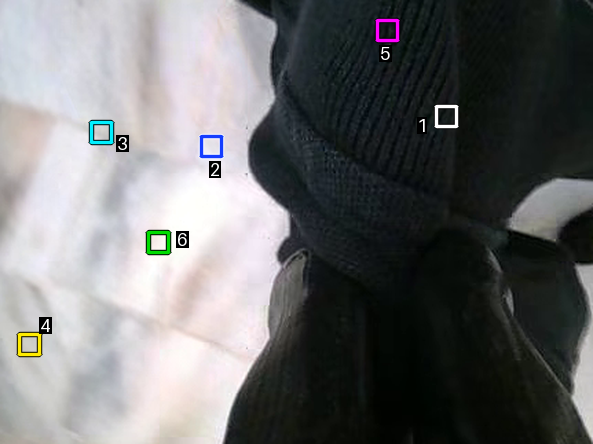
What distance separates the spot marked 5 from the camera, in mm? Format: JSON {"estimate_mm": 72}
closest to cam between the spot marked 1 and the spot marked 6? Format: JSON {"estimate": "spot marked 1"}
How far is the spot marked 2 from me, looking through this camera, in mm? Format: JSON {"estimate_mm": 891}
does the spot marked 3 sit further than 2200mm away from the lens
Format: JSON {"estimate": false}
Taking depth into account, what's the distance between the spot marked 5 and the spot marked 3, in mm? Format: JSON {"estimate_mm": 969}
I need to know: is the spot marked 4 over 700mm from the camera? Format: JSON {"estimate": true}
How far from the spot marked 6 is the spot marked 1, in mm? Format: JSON {"estimate_mm": 894}
